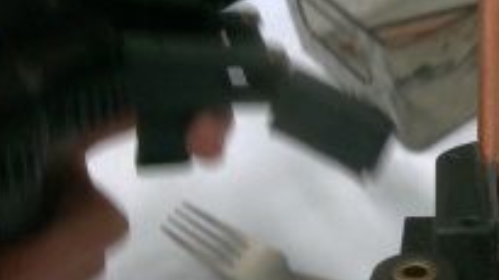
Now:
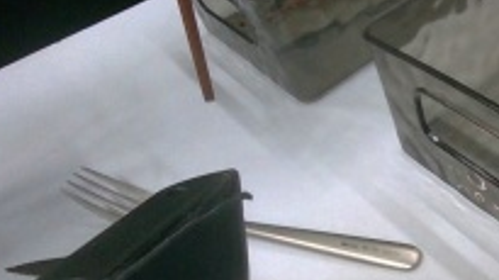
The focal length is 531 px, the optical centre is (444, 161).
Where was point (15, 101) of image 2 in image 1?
hidden
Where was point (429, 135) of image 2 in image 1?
out of view
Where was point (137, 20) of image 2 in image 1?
hidden
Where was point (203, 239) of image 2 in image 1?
on the gripper
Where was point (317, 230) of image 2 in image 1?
out of view
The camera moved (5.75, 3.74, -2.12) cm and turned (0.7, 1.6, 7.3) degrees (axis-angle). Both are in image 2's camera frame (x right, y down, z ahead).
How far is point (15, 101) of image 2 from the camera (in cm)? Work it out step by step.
Same point in image 1: hidden, so can't triangulate
Depth ≈ 38.0 cm
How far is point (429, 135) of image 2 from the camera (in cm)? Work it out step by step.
Same point in image 1: out of view, so can't triangulate
Depth ≈ 24.6 cm
